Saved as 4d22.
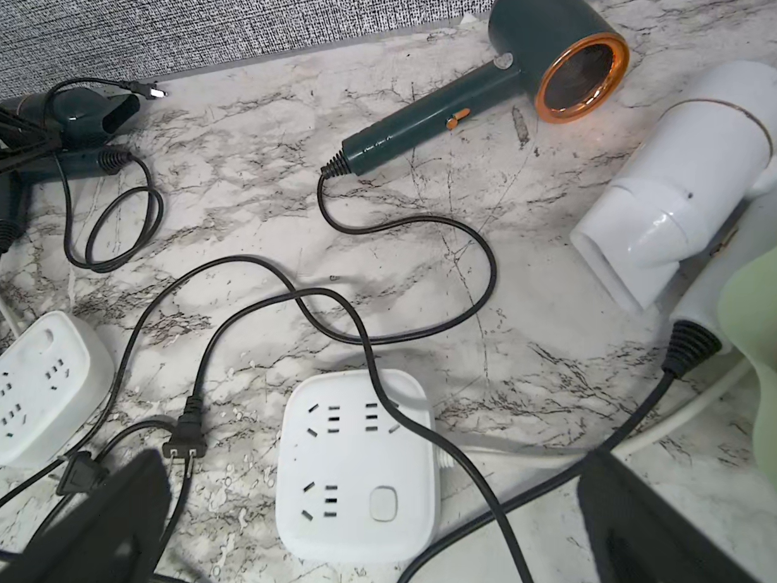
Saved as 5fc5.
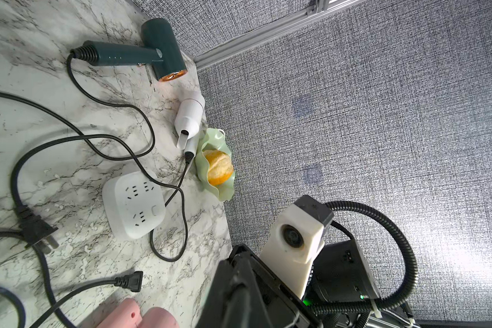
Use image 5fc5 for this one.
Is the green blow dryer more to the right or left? Left.
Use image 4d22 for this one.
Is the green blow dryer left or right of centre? Right.
